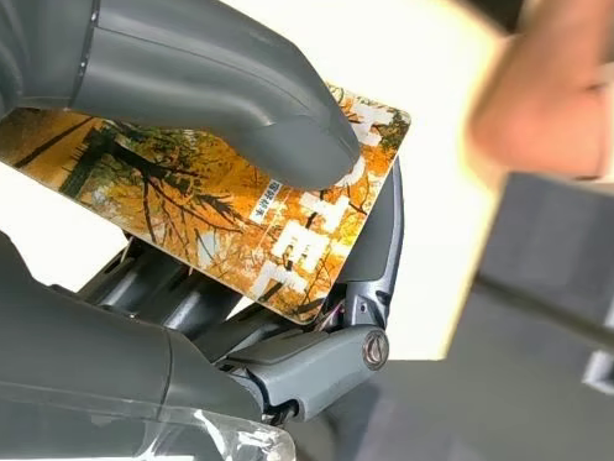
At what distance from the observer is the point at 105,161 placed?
135mm

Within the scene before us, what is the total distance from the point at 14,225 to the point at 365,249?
0.19m

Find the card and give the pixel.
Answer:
[236, 220]

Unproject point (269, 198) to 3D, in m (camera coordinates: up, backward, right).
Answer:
(0.008, -0.131, -0.009)

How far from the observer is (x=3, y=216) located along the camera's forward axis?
251 mm

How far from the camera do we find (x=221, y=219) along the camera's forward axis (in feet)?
0.43

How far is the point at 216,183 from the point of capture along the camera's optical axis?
0.13 meters

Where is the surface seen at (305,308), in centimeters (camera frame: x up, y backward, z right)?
(-1.9, -12.8, 0.0)

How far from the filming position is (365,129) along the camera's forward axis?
0.13 m

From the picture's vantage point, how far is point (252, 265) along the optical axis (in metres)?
0.13

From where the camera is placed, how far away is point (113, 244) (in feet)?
0.94

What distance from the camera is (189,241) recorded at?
13.1 centimetres
